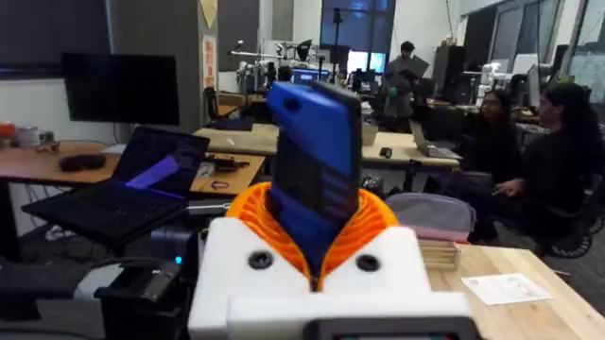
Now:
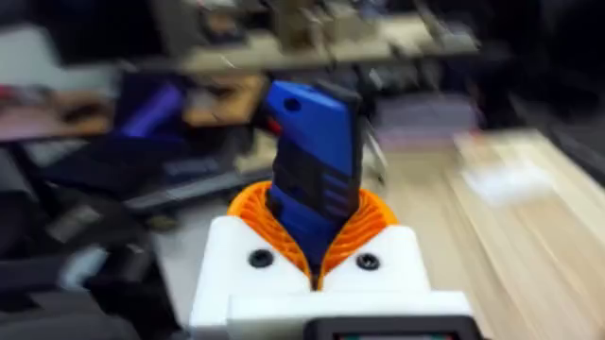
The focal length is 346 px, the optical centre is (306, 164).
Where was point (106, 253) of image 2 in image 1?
[121, 269]
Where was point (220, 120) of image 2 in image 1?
[219, 190]
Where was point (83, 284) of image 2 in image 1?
[94, 293]
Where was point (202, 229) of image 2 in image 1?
hidden
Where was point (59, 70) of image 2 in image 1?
[66, 121]
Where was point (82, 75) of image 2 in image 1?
[87, 130]
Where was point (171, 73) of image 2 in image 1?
[184, 133]
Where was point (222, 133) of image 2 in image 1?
hidden
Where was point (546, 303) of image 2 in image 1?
out of view
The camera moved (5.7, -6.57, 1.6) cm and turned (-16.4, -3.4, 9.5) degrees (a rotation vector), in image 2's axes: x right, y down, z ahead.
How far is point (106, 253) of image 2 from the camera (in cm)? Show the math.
In image 1: (121, 269)
Lens distortion: small
Without the rotation = (121, 269) rotated by (16.4, 3.4, -9.5) degrees = (166, 191)
Parallax in y = 191 - 253 = -62 px
Pixels from centre = 191 - 164 = 27 px
Depth = (focal length · move down - pixels from centre · move ahead) / parallax = (346 · (-6.57) - 27 · 1.6) / (-62) = (-2273.22 - 43.2) / (-62) = -2316.42 / (-62) = 37.4 cm
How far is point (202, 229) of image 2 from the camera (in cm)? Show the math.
In image 1: hidden, so can't triangulate
Depth ≈ 30.4 cm
